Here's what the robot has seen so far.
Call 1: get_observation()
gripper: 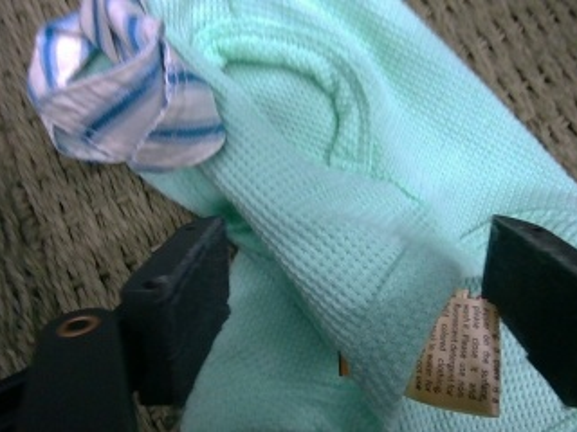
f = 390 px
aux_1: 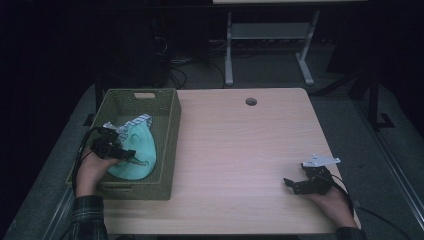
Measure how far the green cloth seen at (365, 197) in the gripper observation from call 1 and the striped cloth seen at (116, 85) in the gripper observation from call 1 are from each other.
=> 7.6 centimetres
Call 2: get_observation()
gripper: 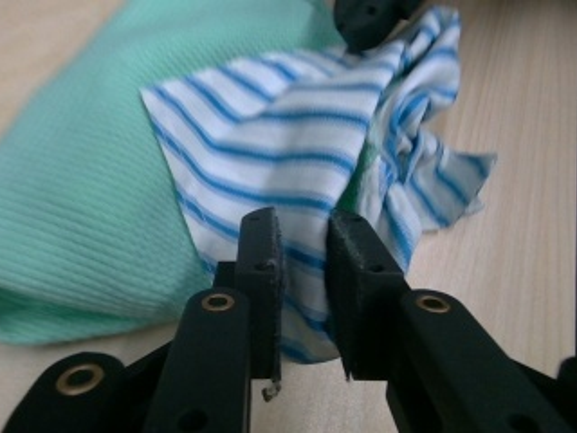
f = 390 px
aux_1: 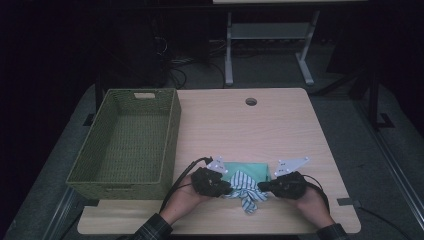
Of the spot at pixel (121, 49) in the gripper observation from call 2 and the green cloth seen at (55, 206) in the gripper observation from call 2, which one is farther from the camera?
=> the spot at pixel (121, 49) in the gripper observation from call 2
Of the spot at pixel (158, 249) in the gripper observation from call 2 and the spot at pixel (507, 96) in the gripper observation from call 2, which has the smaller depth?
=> the spot at pixel (158, 249) in the gripper observation from call 2
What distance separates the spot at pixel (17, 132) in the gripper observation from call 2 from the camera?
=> 12.4 centimetres
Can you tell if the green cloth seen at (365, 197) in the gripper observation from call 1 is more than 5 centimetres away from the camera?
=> yep
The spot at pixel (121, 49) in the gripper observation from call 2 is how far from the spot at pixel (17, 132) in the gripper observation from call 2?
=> 4.6 centimetres
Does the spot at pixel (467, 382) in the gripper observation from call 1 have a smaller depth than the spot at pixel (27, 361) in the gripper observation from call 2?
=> yep
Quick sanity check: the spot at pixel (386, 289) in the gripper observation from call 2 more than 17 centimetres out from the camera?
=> nope
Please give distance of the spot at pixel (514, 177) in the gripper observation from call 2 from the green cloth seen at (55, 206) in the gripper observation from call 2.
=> 18.5 centimetres
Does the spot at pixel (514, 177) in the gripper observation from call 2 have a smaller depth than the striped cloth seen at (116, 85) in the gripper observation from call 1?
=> nope
